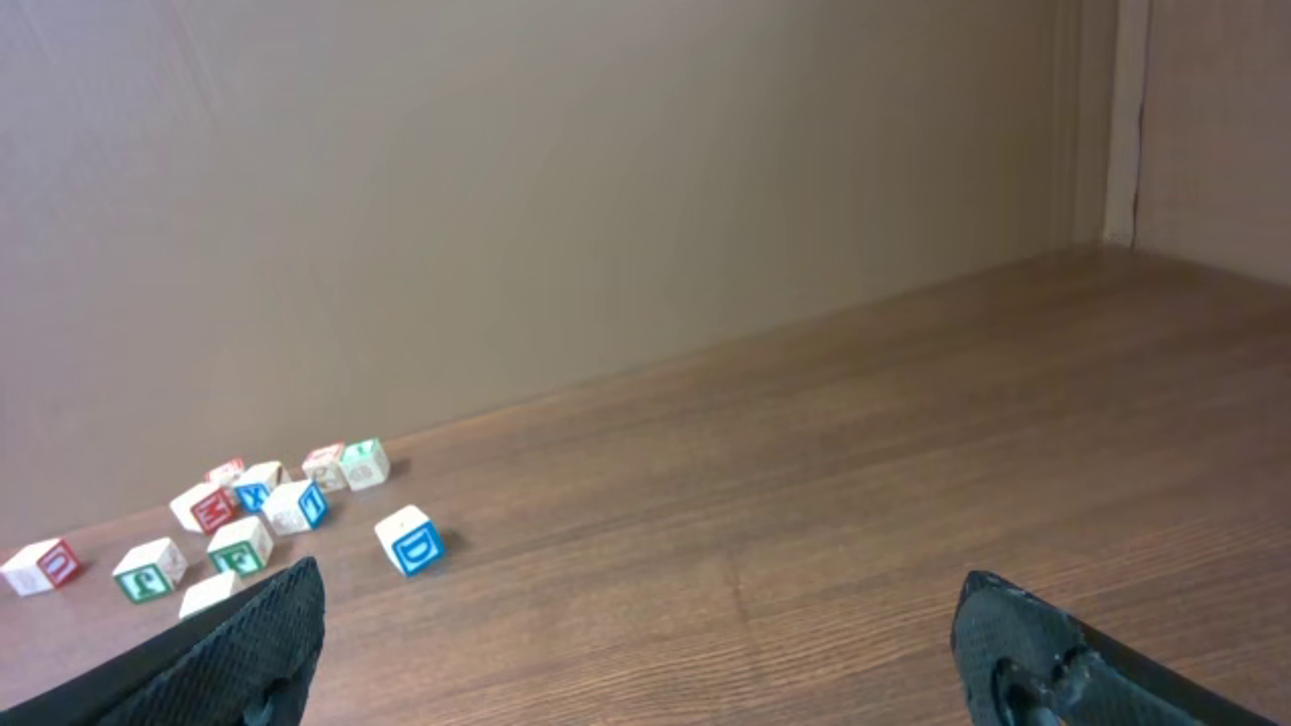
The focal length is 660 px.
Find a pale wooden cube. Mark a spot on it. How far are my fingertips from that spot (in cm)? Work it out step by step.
Where the fingertips would meet: pixel (637, 601), depth ≈ 9.5 cm
Pale wooden cube: pixel (150, 571), depth ≈ 48.2 cm
Forward = object depth − fingertip depth = 48.2 − 9.5 = 38.7 cm
Right of the fingertips ≈ -36.4 cm
Down from the fingertips ≈ 12.2 cm
Distance = √(forward² + right² + down²) = √(38.7² + (-36.4)² + 12.2²) = 54.5 cm
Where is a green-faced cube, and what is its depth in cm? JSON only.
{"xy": [239, 547], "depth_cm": 47.6}
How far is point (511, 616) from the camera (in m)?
0.379
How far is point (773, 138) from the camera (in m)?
0.596
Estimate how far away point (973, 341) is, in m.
0.545
